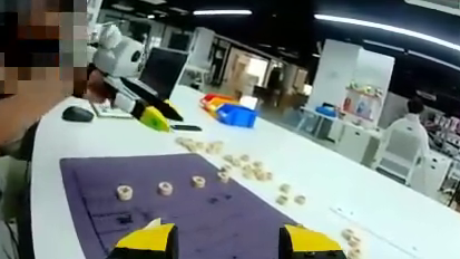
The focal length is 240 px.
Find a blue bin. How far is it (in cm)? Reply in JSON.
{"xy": [231, 115], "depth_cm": 105.4}
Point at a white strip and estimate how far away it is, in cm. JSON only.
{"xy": [374, 26], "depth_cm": 321.2}
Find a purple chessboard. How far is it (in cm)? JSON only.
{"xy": [228, 228], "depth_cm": 36.0}
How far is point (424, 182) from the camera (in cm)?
201.8
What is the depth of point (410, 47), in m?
3.623
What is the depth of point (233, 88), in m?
5.365
